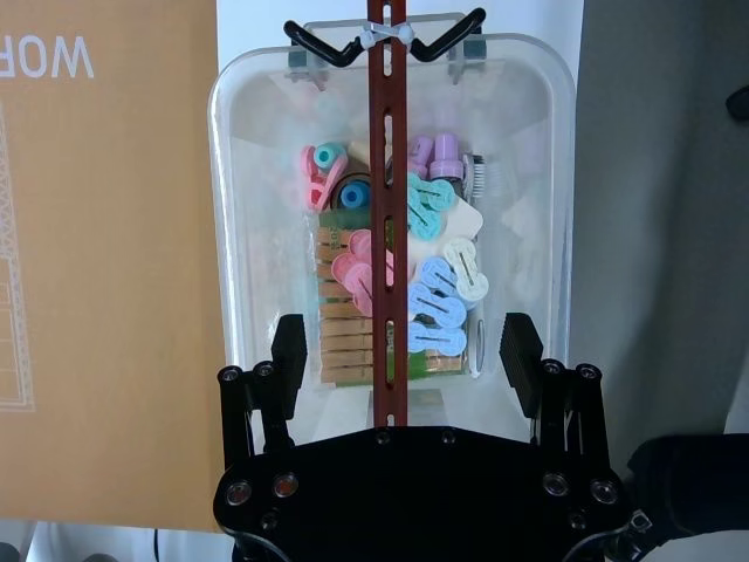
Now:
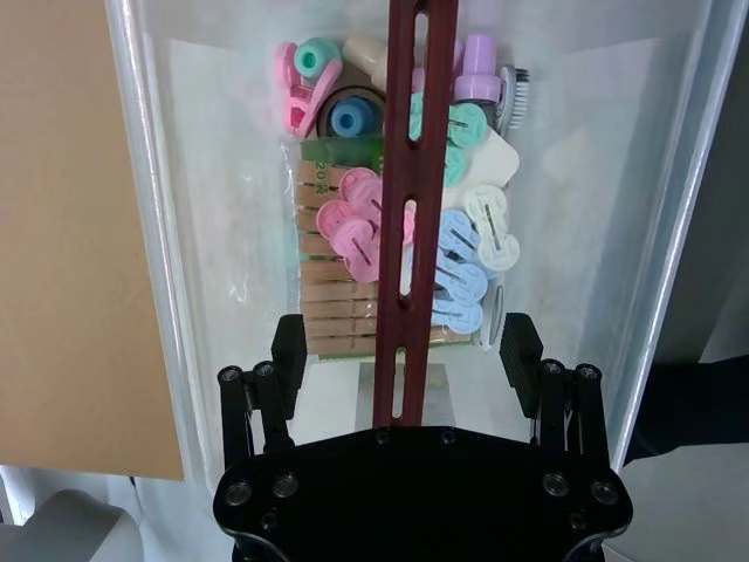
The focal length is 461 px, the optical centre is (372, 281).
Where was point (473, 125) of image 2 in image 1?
[444, 194]
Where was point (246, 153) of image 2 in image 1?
[278, 224]
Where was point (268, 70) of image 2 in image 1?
[295, 165]
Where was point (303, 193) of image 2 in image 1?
[321, 251]
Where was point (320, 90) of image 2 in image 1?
[332, 176]
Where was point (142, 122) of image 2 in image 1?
[222, 187]
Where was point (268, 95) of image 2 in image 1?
[295, 182]
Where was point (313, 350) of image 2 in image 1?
[330, 377]
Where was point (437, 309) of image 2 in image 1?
[428, 336]
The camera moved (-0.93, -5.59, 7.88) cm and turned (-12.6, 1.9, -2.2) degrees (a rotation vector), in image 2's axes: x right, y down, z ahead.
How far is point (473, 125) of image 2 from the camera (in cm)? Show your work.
Same point in image 1: (444, 194)
Lens distortion: small
With the camera's turn undone = (444, 194) rotated by (12.6, -1.9, 2.2) degrees = (438, 86)
Parallax in y = 86 - 125 = -39 px
Pixels from centre = 86 - 281 = -195 px
Depth = (focal length * move down - pixels from centre * move ahead) / parallax = (461 * (-5.59) - (-195) * 7.88) / (-39) = (-2576.99 - (-1536.6)) / (-39) = -1040.39 / (-39) = 26.7 cm
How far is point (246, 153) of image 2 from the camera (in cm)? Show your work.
Same point in image 1: (278, 224)
Lens distortion: small
With the camera's turn undone = (278, 224) rotated by (12.6, -1.9, 2.2) degrees = (261, 111)
Parallax in y = 111 - 153 = -42 px
Pixels from centre = 111 - 281 = -170 px
Depth = (focal length * move down - pixels from centre * move ahead) / parallax = (461 * (-5.59) - (-170) * 7.88) / (-42) = (-2576.99 - (-1339.6)) / (-42) = -1237.39 / (-42) = 29.5 cm
